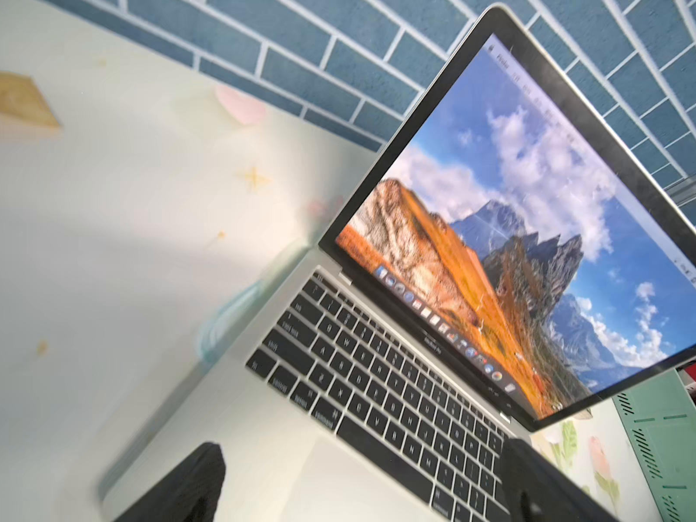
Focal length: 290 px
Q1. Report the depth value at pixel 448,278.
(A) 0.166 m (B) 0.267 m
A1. (B) 0.267 m

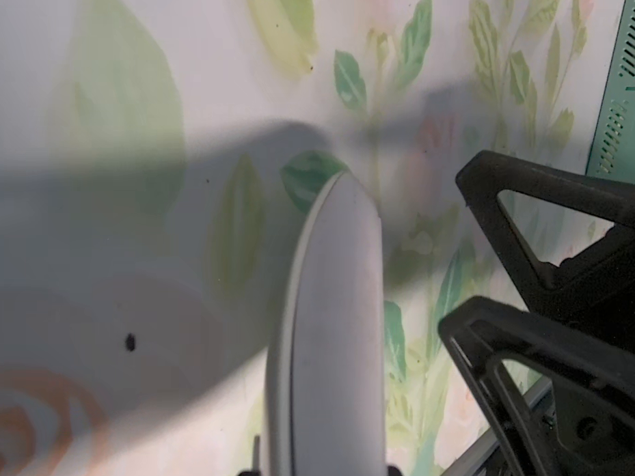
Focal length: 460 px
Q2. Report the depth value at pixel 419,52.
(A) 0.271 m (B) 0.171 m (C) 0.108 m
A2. (B) 0.171 m

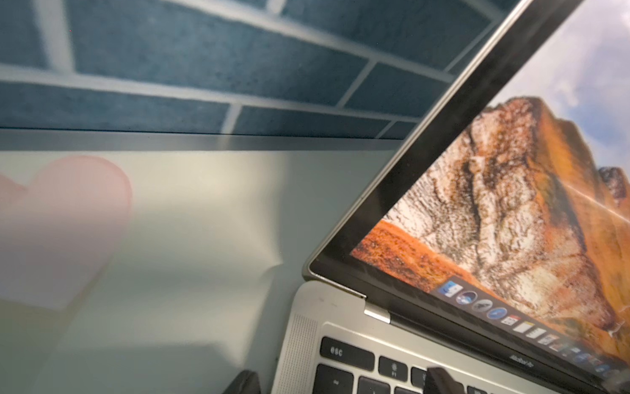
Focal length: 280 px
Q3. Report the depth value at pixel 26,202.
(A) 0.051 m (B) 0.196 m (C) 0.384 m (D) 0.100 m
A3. (D) 0.100 m

